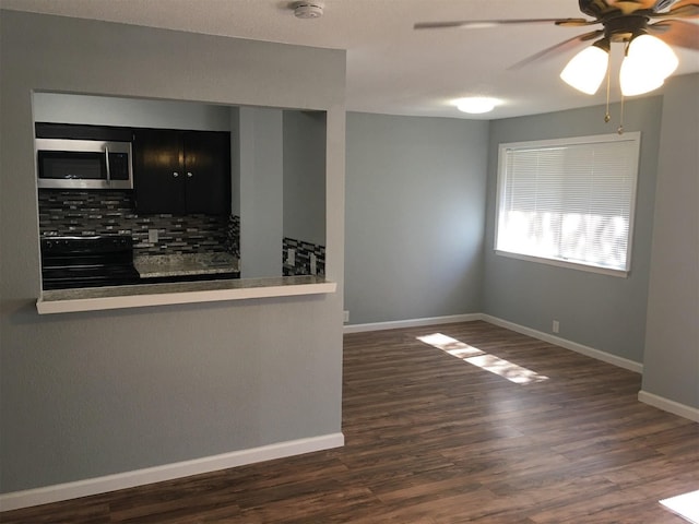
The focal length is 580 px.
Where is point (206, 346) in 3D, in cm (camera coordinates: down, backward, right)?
(47, -320, -78)

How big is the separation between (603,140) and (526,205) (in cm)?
120

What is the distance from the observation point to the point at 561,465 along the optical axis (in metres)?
3.42

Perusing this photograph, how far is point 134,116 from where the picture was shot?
5.04m

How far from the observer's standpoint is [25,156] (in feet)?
8.86

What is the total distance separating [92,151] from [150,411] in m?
2.68

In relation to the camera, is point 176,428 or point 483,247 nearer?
point 176,428

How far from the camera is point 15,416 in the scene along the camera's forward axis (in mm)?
2828

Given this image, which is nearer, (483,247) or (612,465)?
(612,465)

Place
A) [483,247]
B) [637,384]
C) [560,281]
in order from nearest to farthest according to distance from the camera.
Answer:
[637,384] → [560,281] → [483,247]

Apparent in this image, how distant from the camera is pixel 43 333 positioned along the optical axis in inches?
112

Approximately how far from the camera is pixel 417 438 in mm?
3760

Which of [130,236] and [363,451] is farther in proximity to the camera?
[130,236]

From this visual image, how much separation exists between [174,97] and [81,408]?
1.66 m

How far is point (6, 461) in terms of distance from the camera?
2.82 meters

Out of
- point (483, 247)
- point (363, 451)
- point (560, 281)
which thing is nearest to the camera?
point (363, 451)

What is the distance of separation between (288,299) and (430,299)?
3578mm

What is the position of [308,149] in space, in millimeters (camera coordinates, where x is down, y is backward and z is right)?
(-714, -3672, -259)

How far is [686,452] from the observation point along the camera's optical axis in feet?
11.8

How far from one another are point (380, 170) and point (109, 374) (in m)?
3.92

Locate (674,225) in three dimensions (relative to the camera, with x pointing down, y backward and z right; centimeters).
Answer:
(-26, -410, 229)

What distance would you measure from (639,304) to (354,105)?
312 centimetres

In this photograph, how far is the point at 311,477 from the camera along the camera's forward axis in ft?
10.6
